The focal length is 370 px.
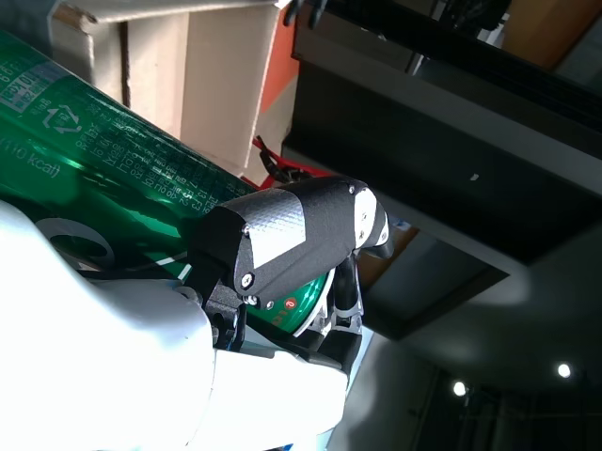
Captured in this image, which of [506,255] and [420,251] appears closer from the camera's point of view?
[506,255]

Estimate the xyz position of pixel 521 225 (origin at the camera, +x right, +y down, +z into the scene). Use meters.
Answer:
(1.736, -0.017, 2.917)

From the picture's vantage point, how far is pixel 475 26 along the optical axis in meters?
2.006

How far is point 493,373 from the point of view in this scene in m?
4.870

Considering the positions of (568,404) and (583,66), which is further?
(568,404)

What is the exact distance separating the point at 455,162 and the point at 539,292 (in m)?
1.546

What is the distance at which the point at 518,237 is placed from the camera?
9.909 ft

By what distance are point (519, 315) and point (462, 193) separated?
1605 mm

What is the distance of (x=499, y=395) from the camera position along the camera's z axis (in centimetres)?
497.4

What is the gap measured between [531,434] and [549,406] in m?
0.387

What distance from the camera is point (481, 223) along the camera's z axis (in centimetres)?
311.1

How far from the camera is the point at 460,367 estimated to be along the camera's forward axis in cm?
522.2

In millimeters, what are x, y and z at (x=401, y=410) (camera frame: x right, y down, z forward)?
(1320, 2488, 4982)

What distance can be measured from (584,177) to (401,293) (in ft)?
10.511

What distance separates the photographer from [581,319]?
3243 millimetres

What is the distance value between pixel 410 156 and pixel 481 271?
70.79 inches

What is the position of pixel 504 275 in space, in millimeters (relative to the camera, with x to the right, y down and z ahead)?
(1844, 440, 3364)

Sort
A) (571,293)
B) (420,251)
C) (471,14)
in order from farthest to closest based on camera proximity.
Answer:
1. (420,251)
2. (571,293)
3. (471,14)

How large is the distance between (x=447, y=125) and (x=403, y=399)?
4013 millimetres

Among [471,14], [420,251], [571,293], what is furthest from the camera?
[420,251]

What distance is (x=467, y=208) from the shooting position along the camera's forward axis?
10.028 feet

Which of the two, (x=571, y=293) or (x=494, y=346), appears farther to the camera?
(x=494, y=346)

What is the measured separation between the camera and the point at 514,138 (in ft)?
7.286
